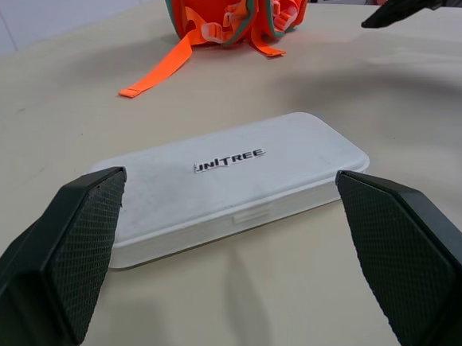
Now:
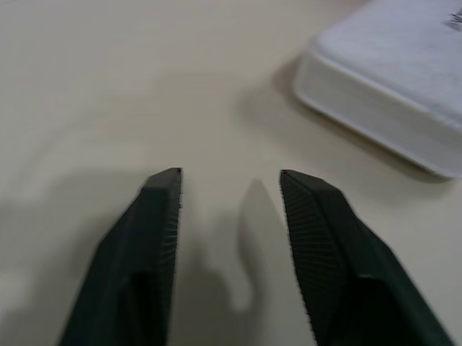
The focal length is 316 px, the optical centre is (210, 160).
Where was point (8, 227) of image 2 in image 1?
out of view
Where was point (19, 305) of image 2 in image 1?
out of view
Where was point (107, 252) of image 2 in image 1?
on the gripper
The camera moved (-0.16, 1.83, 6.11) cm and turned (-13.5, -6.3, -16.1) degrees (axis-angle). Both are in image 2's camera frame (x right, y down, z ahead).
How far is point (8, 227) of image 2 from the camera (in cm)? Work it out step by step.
In image 1: out of view, so can't triangulate
Depth ~ 11.2 cm
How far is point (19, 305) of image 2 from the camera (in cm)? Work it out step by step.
In image 1: out of view, so can't triangulate
Depth ~ 9.8 cm
